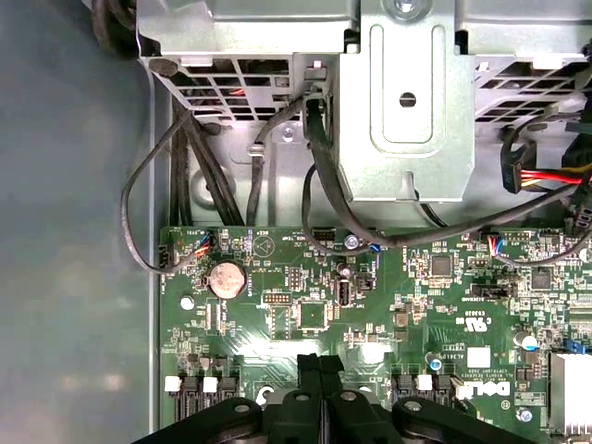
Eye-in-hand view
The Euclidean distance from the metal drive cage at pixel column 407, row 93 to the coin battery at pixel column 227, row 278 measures 13.3 cm.
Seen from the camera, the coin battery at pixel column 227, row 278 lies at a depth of 20.4 cm.
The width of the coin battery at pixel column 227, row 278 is 2.1 cm.
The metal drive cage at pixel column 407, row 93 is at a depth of 12.9 cm.
